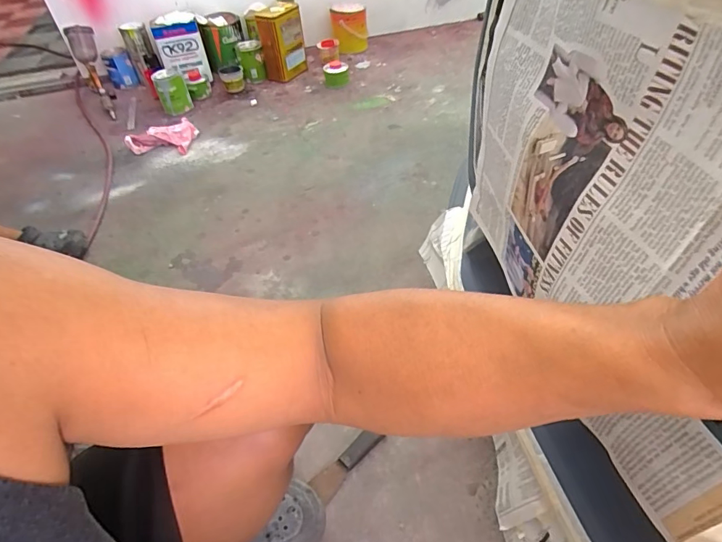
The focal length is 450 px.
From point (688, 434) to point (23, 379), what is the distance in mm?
353

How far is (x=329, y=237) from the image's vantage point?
1.141 metres

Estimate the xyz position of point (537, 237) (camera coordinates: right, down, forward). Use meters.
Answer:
(0.153, -0.029, 0.388)

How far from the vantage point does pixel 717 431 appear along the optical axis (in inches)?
10.11

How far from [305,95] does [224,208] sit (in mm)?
694

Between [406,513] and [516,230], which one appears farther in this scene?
[406,513]

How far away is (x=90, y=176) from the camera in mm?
1385

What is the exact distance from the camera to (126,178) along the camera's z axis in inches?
54.45

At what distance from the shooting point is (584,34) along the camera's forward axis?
31.5cm

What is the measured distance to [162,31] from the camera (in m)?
1.651

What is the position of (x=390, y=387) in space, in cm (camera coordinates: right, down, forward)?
(1.7, 6.6, 25.3)

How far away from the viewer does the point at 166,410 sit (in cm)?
22.1

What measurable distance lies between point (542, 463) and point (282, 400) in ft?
1.286

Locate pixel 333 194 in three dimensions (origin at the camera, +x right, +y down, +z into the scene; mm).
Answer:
(-76, -213, 1237)

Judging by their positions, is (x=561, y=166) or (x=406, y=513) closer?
(x=561, y=166)

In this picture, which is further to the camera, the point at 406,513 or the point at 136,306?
the point at 406,513

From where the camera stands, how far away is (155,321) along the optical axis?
0.220 m

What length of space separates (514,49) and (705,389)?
1.086 ft

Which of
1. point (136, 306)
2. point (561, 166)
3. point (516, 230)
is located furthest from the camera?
point (516, 230)

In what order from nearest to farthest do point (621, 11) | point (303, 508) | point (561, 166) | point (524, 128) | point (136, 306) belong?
1. point (136, 306)
2. point (621, 11)
3. point (561, 166)
4. point (524, 128)
5. point (303, 508)

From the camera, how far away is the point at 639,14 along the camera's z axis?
0.273m

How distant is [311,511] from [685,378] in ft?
1.913

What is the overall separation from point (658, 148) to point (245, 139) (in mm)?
1373
